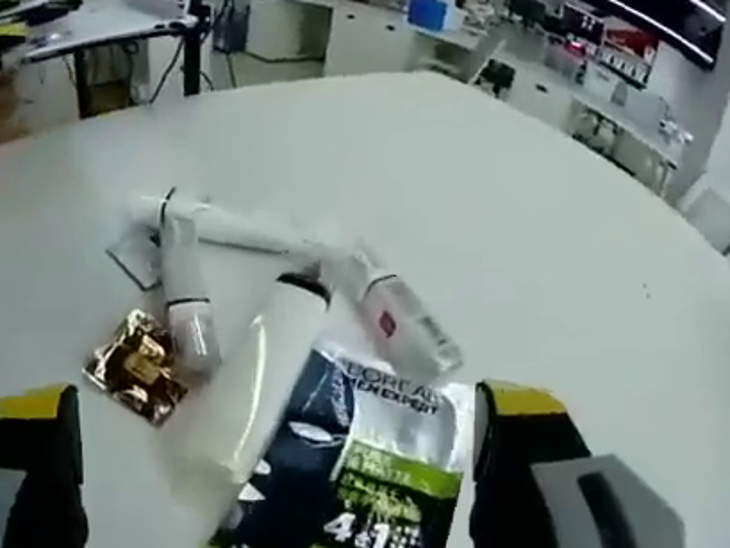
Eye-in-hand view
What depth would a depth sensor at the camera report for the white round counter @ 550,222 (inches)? Roughly 18 inches.
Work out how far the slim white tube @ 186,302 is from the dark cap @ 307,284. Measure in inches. Approximately 3 inches.
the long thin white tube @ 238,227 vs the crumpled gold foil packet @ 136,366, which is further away I think the long thin white tube.
